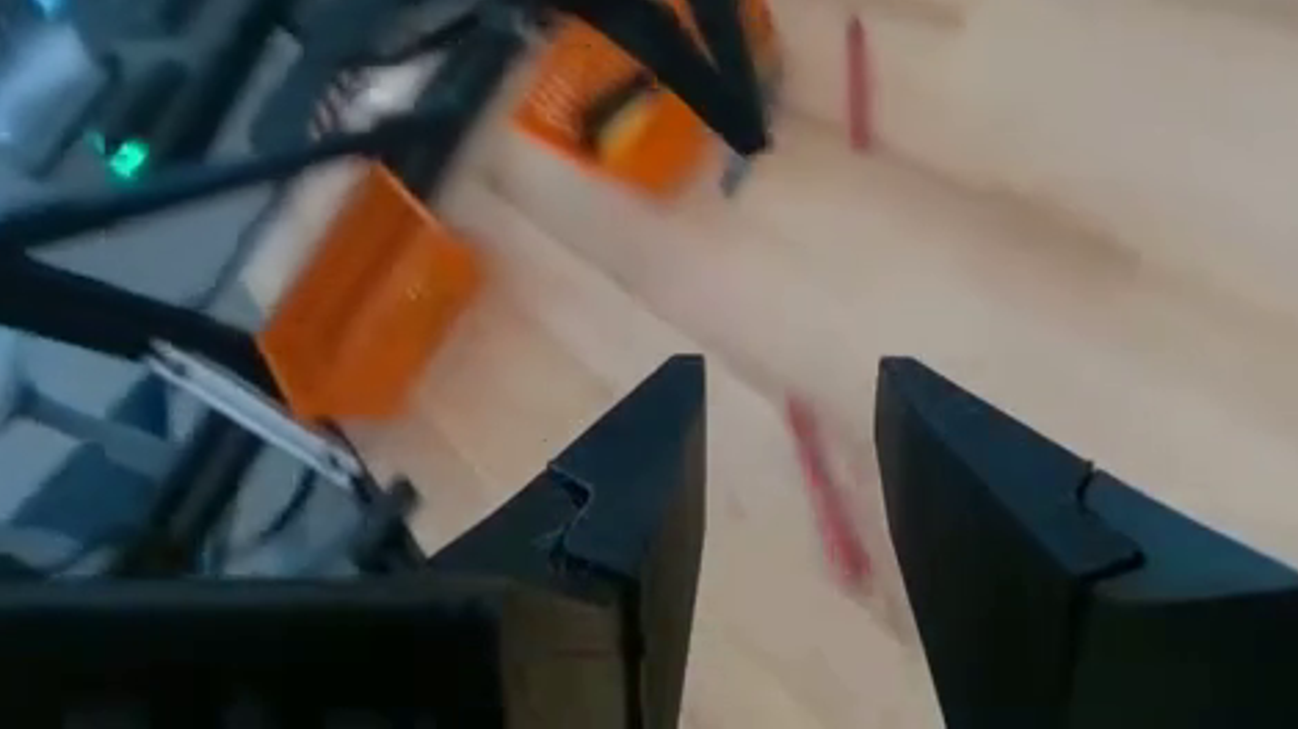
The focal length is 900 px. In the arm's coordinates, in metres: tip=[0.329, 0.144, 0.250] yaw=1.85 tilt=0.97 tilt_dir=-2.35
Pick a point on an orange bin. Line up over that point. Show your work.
Orange bin: at (653, 158)
Going straight down, the gripper lands at: (1204, 568)
Offset right in the image ≈ -0.233 m
Offset up in the image ≈ 0.230 m
Image right, in the arm's axes = (cos(yaw), sin(yaw)) = (cos(1.85), sin(1.85)) = (-0.276, 0.961)
Image up, in the arm's axes = (-sin(yaw), cos(yaw)) = (-0.961, -0.276)
Move = offset right × image right + offset up × image up = -0.233 × (-0.276, 0.961) + 0.230 × (-0.961, -0.276) = (-0.157, -0.287) m
New position = tip + move = (0.329, 0.144) + (-0.157, -0.287) = (0.172, -0.143) m
Length of the move = √((-0.157)² + (-0.287)²) = 0.327 m
Lined up already (within 0.02 m)? 0.327 ≥ 0.02, so no
